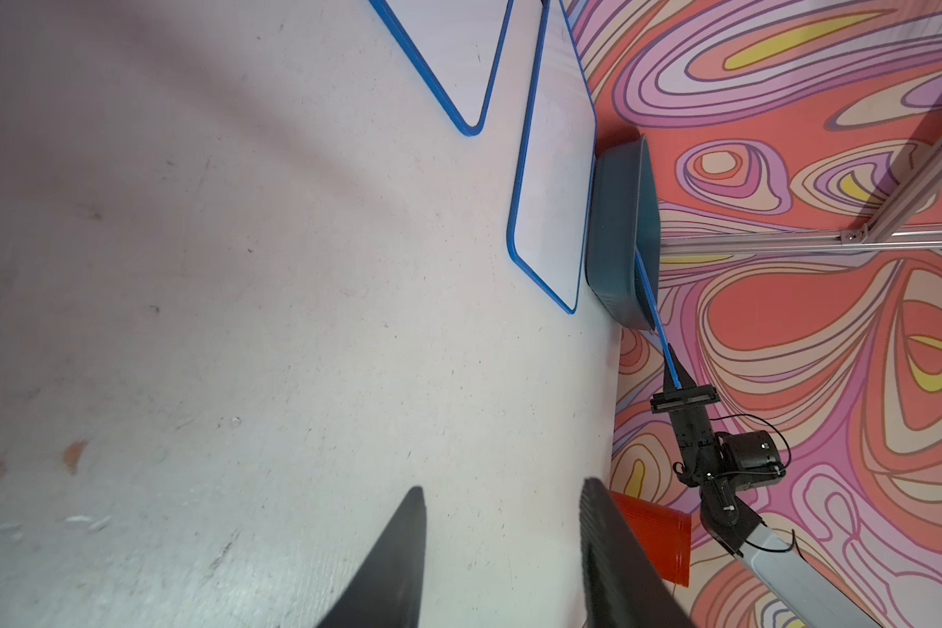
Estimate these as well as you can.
Operator: Please report the left/right offset of the whiteboard @ (x=547, y=223) from the gripper. In centimeters, please.
Robot: The off-center distance of the whiteboard @ (x=547, y=223) from the gripper centerline is 6.2 centimetres right.
Operator: camera to the whiteboard @ (x=547, y=223) distance pls
In centimeters, please.
Robot: From where the picture was taken, the whiteboard @ (x=547, y=223) is about 38.8 centimetres away.
